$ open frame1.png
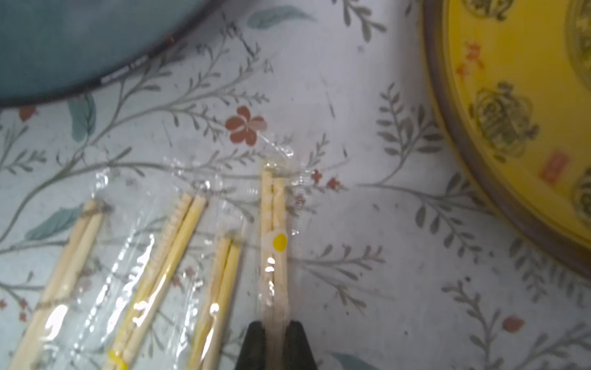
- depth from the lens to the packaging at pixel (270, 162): 100 mm
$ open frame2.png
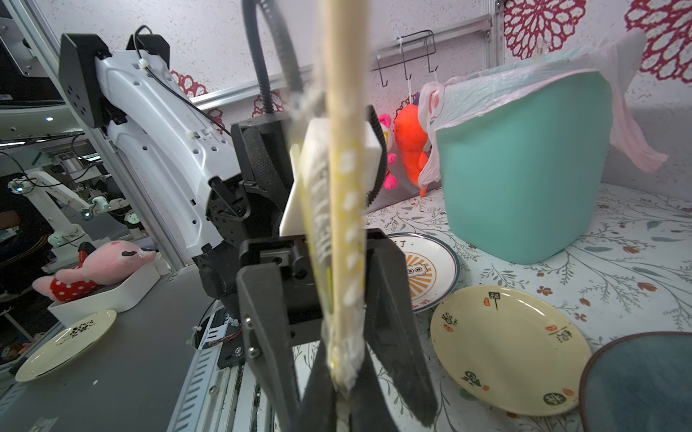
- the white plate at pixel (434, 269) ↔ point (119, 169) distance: 734 mm
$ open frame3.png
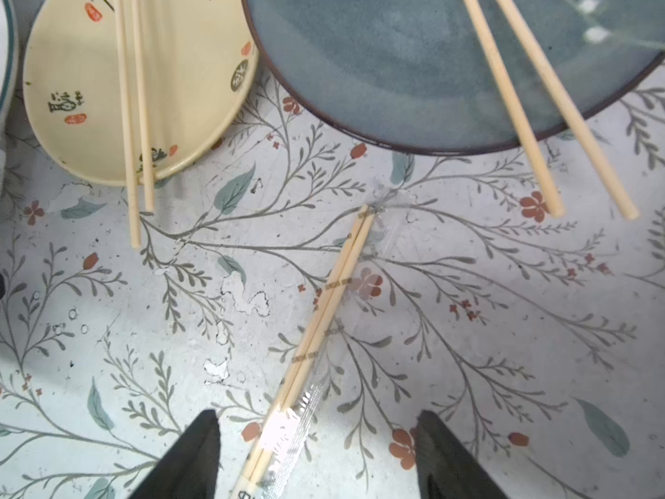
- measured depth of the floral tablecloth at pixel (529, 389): 150 mm
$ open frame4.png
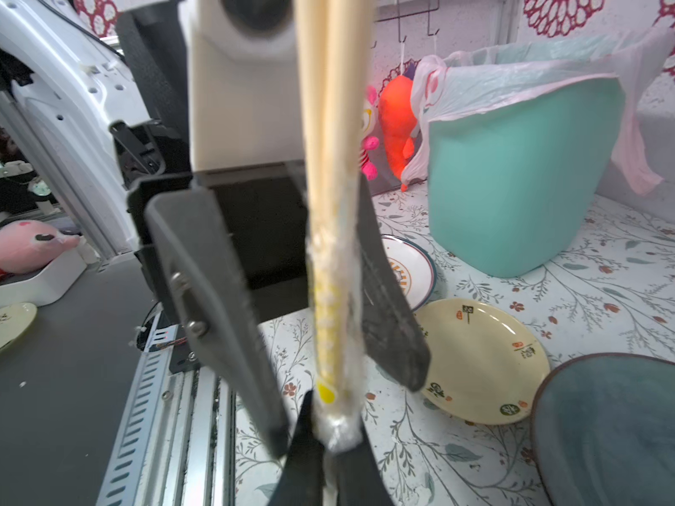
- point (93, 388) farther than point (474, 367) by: 54 mm
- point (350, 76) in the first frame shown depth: 100 mm
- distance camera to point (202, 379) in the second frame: 352 mm
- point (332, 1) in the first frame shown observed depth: 100 mm
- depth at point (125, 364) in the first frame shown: 100 mm
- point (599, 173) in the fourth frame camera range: 369 mm
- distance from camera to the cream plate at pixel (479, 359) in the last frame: 337 mm
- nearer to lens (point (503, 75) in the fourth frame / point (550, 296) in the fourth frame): Point (503, 75) in the fourth frame
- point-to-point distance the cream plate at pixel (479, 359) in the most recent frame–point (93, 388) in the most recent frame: 509 mm
